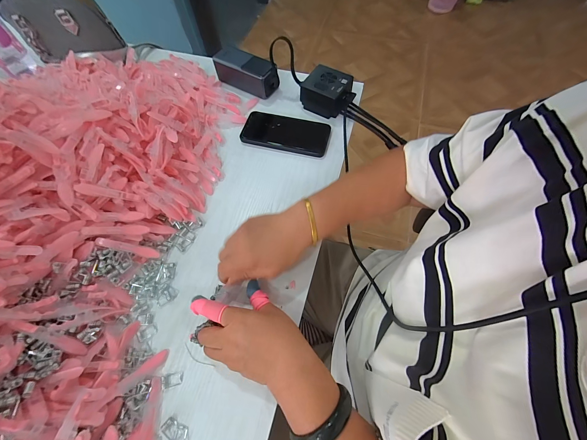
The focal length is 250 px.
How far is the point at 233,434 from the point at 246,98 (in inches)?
21.74

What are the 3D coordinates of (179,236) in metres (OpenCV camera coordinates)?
(-0.173, 0.026, 0.380)

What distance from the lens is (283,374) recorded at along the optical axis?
0.25 metres

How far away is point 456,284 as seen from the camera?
0.24 m

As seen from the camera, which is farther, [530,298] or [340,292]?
[340,292]

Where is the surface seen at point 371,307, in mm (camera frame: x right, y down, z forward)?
(109, 123, 349)

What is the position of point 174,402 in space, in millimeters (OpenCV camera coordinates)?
(-138, 213, 291)

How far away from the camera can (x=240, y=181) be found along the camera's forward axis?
0.43 metres

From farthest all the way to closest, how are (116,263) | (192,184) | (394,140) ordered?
(394,140) → (192,184) → (116,263)

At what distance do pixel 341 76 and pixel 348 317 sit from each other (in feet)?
1.40

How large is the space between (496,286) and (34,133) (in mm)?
558

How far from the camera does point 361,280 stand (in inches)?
17.48

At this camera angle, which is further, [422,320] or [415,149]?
[415,149]

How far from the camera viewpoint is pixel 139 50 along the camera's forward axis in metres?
0.59

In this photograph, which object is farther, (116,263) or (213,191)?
(213,191)

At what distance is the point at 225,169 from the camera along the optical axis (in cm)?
43.9

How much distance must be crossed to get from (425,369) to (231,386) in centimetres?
21.5

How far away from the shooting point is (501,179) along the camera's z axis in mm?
225

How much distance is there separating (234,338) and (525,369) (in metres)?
0.24

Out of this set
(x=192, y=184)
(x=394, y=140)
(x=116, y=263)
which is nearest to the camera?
(x=116, y=263)

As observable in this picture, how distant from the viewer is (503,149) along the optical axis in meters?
0.22

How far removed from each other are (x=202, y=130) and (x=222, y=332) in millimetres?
364

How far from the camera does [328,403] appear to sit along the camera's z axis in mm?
242
